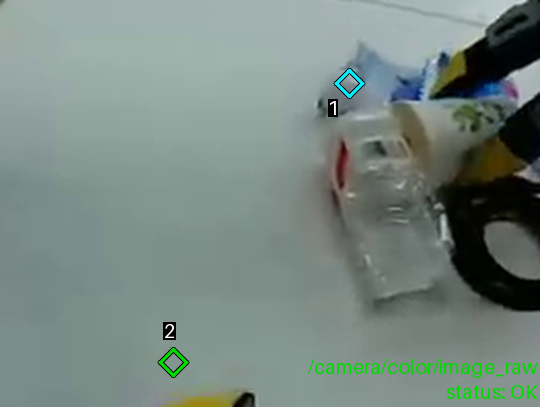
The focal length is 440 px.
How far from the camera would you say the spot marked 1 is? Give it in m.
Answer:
It's about 0.329 m away.
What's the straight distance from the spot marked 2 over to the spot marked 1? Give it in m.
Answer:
Best guess: 0.236 m.
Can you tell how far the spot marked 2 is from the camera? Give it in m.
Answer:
Depth: 0.226 m.
